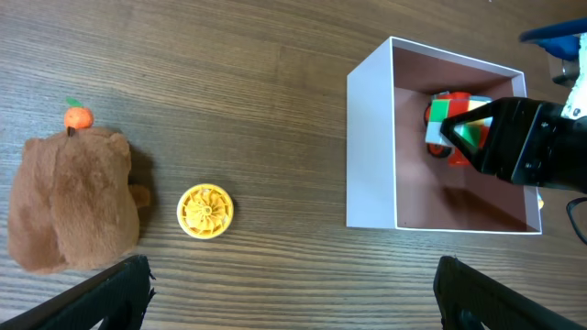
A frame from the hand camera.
Query: What's the remaining forward stroke to the yellow disc?
Result: roughly 159 mm
Query: How far to the side of the end effector does the brown plush toy lie?
Result: left: 145 mm
Query: Operator question: is the yellow disc on the right of the gripper?
Result: no
Query: Give me the depth of the brown plush toy.
Result: roughly 197 mm
